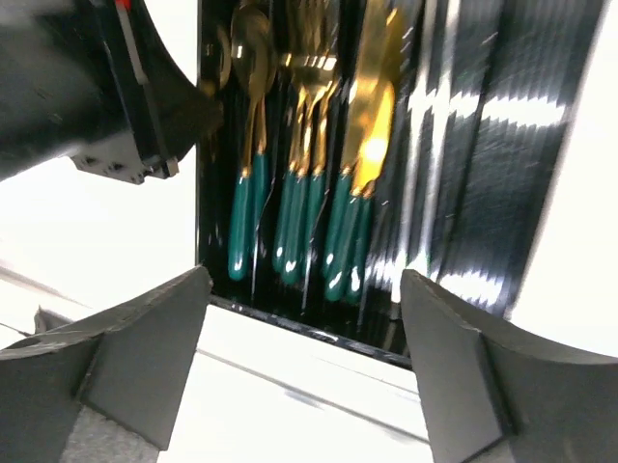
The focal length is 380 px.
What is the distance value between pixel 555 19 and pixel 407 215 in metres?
0.138

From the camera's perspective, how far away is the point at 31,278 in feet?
1.494

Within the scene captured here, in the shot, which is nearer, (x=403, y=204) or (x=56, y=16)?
(x=56, y=16)

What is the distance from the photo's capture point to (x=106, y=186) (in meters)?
0.371

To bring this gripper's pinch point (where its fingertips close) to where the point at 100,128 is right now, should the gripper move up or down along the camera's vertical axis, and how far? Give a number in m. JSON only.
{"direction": "up", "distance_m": 0.064}

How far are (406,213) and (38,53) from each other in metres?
0.212

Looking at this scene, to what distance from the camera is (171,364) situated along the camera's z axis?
11.4cm

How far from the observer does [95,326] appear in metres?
0.087

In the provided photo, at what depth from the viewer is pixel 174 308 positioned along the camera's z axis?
0.382 feet

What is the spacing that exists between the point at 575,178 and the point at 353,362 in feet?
0.689

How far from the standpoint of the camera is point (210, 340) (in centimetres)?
37.2

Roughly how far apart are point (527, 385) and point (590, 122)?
0.217 m

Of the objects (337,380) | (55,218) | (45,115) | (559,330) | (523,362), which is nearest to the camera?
(523,362)

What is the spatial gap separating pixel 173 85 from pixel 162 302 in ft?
0.493

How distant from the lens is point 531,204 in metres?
0.232

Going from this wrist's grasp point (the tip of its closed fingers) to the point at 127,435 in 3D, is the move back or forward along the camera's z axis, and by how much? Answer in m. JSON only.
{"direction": "back", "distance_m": 0.060}

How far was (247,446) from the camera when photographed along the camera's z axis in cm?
38.4

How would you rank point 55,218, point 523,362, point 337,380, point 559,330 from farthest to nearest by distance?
point 55,218 > point 337,380 > point 559,330 > point 523,362

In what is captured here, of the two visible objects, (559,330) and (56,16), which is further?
(559,330)

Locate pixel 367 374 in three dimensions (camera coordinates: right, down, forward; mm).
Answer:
(42, 122, 315)

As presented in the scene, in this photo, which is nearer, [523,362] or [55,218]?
[523,362]

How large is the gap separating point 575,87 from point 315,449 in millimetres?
351

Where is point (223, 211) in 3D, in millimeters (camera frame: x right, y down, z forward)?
(-74, -13, 299)

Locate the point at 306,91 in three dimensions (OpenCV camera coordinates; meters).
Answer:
(-0.008, -0.095, 0.261)

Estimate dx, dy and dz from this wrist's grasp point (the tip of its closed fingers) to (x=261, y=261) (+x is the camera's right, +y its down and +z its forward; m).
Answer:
(-0.039, 0.007, 0.150)

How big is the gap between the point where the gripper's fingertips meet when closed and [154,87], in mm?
131

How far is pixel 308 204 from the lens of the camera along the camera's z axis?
27.9cm
